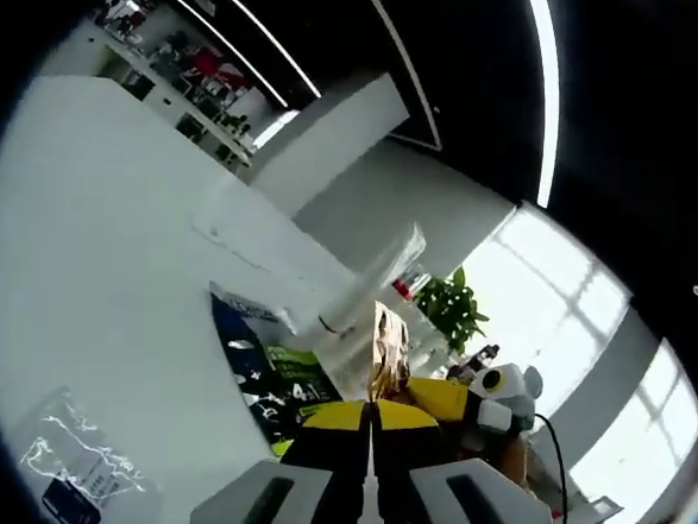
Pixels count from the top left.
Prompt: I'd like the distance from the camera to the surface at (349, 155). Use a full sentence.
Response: The camera sees the surface at (349, 155) at a depth of 252 centimeters.

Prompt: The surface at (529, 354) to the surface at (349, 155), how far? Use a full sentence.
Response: The 3D distance between the surface at (529, 354) and the surface at (349, 155) comes to 267 centimeters.

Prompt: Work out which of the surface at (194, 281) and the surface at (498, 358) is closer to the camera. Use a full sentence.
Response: Between the surface at (194, 281) and the surface at (498, 358), the one closer to the camera is the surface at (194, 281).

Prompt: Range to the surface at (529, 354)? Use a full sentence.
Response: Looking through the camera, the surface at (529, 354) is about 174 centimeters away.

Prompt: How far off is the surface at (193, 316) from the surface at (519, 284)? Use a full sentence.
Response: A straight line from the surface at (519, 284) to the surface at (193, 316) would be 254 centimeters long.

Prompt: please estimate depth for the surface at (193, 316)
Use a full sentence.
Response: The camera is separated from the surface at (193, 316) by 17 centimeters.

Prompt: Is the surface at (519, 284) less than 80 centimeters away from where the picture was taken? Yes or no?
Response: no

